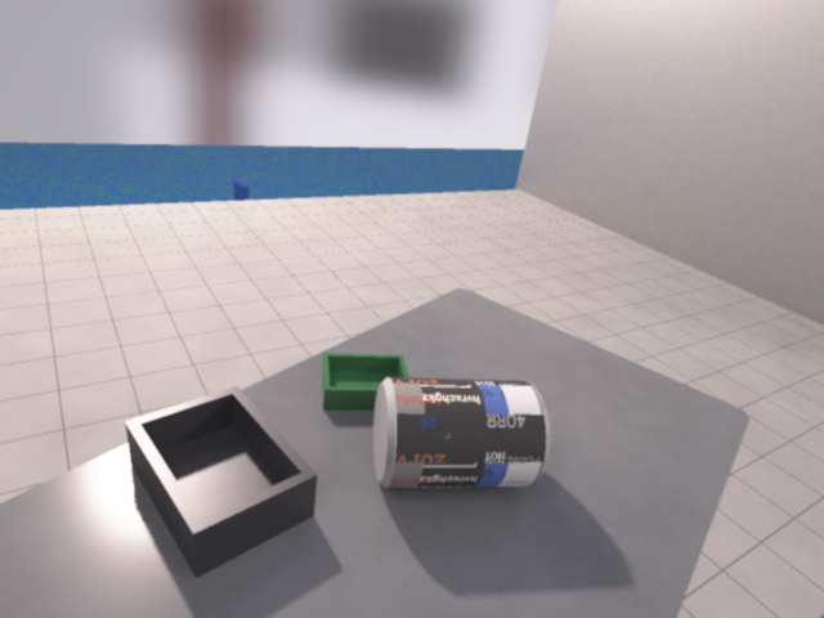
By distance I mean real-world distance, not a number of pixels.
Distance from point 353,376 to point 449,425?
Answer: Around 16 centimetres.
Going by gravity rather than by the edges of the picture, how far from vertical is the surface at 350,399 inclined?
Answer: Around 0°.
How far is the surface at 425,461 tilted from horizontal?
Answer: Around 80°.
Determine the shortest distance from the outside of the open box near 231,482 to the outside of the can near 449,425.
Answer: Around 4 centimetres.
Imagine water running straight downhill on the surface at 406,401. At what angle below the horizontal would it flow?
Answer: Around 18°.
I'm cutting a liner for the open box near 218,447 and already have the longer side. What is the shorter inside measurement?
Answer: Around 6 centimetres.
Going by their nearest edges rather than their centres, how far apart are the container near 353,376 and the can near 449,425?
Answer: Around 3 centimetres.
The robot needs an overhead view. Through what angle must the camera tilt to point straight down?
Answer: Around 63°.
